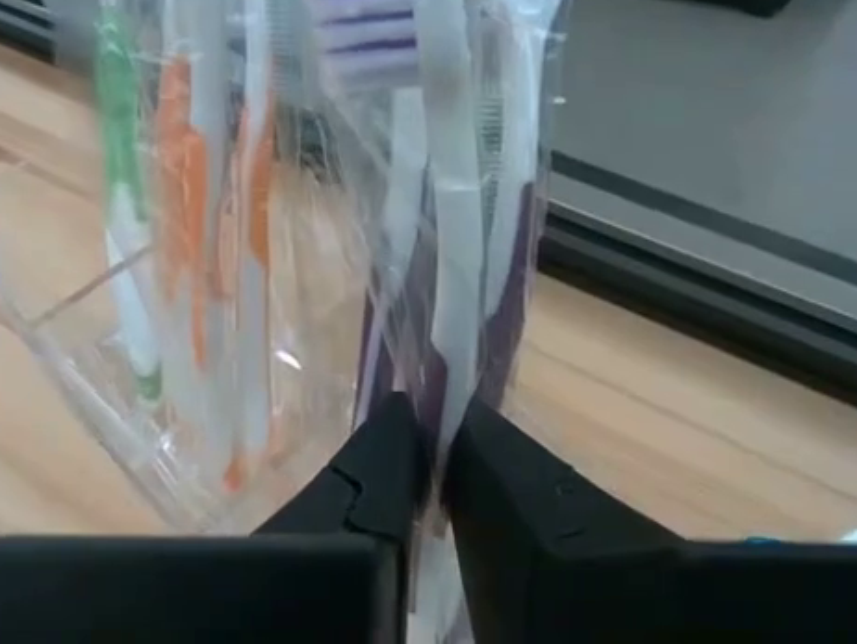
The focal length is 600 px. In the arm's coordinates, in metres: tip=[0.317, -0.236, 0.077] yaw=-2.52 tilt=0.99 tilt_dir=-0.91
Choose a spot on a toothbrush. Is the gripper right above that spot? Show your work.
Toothbrush: at (509, 247)
Going straight down, the gripper lands at: (442, 416)
Error right in the picture ≈ 0.010 m
Error up in the picture ≈ 0.010 m
Picture right, in the arm's axes = (cos(yaw), sin(yaw)) = (cos(-2.52), sin(-2.52)) = (-0.813, -0.582)
Picture up, in the arm's axes = (-sin(yaw), cos(yaw)) = (0.582, -0.813)
Move = error right × picture right + error up × picture up = 0.010 × (-0.813, -0.582) + 0.010 × (0.582, -0.813) = (-0.002, -0.014) m
New position = tip + move = (0.317, -0.236) + (-0.002, -0.014) = (0.315, -0.250) m
Length of the move = √((-0.002)² + (-0.014)²) = 0.014 m
Lined up (within 0.02 m)? 0.014 < 0.02, so yes
